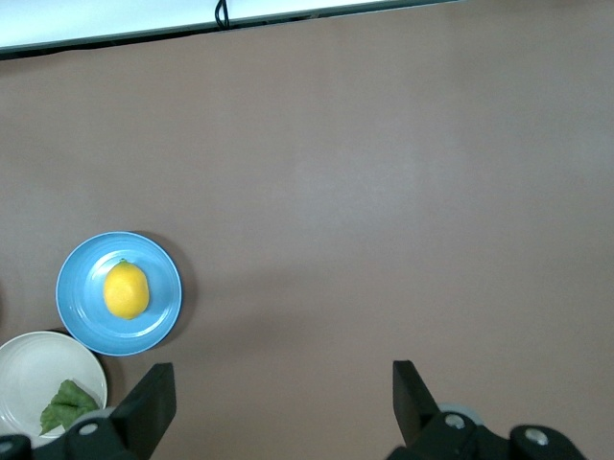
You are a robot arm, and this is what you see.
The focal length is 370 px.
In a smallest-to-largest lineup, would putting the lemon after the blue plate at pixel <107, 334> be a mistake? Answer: Yes.
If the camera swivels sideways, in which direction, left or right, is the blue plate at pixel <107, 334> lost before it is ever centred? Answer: Right.
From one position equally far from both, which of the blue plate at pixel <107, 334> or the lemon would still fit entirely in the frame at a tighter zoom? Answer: The lemon.
